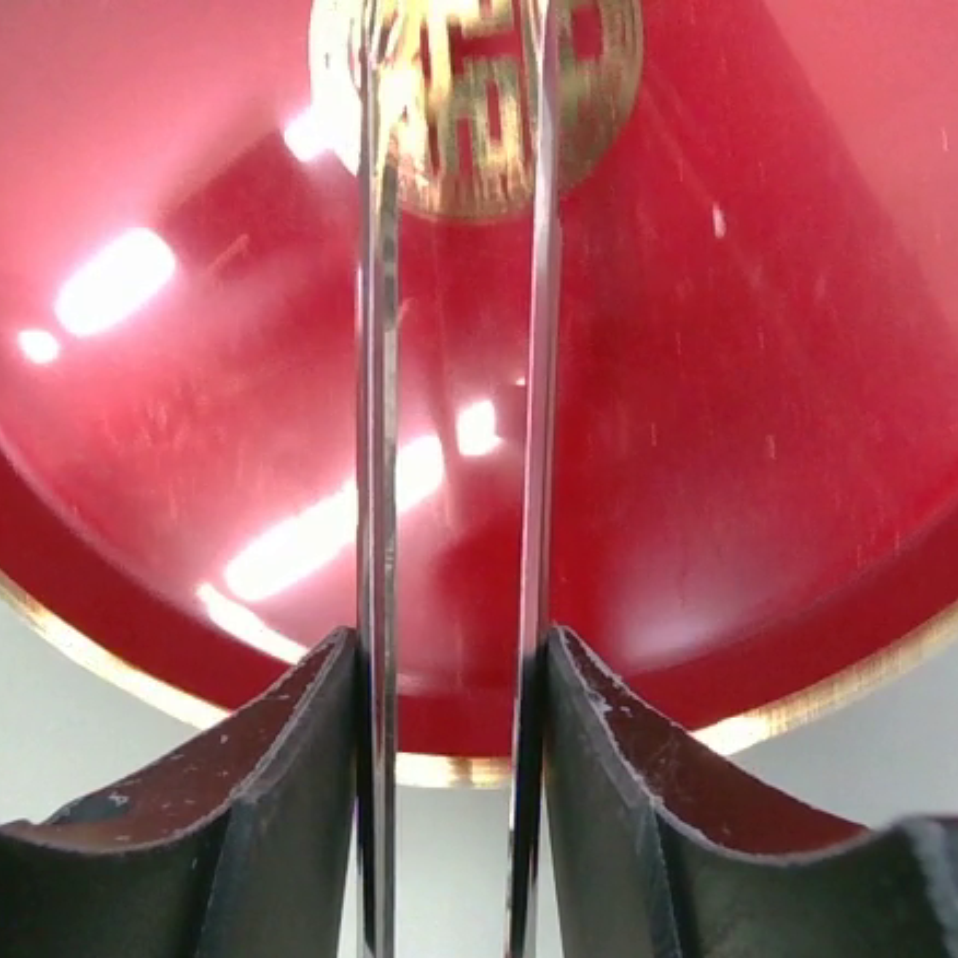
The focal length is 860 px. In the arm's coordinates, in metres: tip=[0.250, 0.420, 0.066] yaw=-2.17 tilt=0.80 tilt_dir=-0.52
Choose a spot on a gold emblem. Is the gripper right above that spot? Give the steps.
Gold emblem: pixel (460, 147)
Going straight down, the gripper lands at: (468, 607)
Gap right in the picture ≈ -0.003 m
Gap up in the picture ≈ 0.100 m
Picture right, in the arm's axes = (cos(yaw), sin(yaw)) = (cos(-2.17), sin(-2.17)) = (-0.564, -0.826)
Picture up, in the arm's axes = (-sin(yaw), cos(yaw)) = (0.826, -0.564)
Move = gap right × picture right + gap up × picture up = -0.003 × (-0.564, -0.826) + 0.100 × (0.826, -0.564) = (0.084, -0.054) m
Target = tip + move = (0.250, 0.420) + (0.084, -0.054) = (0.334, 0.366) m
Distance to move = √(0.084² + (-0.054)²) = 0.100 m
Lined up (within 0.02 m)? 0.100 ≥ 0.02, so no
